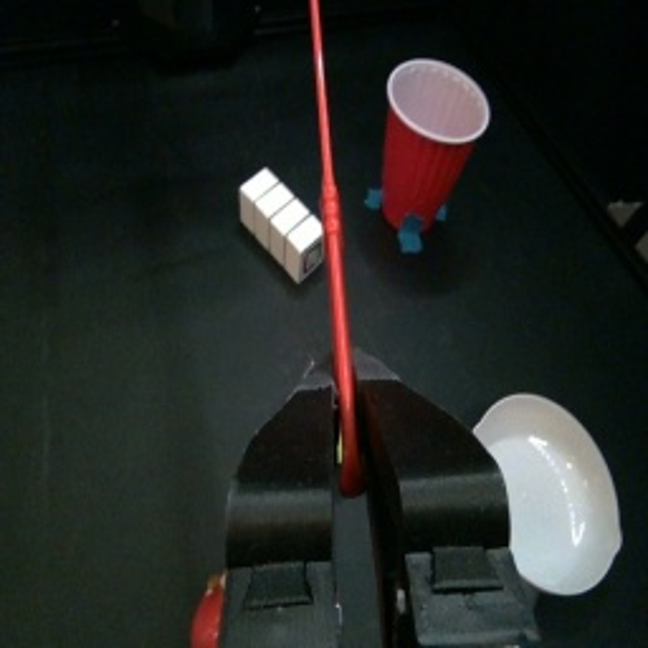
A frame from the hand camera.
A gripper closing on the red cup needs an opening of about 9 centimetres.
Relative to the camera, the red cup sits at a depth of 43 centimetres.
